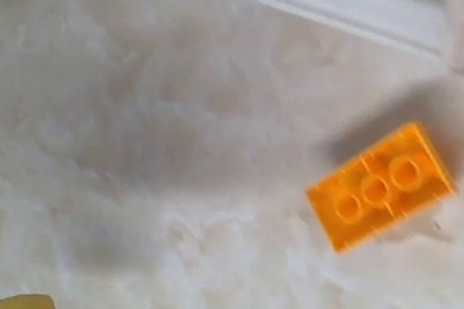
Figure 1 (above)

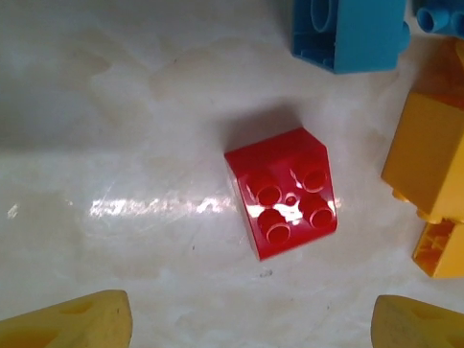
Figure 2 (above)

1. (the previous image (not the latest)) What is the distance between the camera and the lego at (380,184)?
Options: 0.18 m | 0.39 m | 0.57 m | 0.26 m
0.26 m
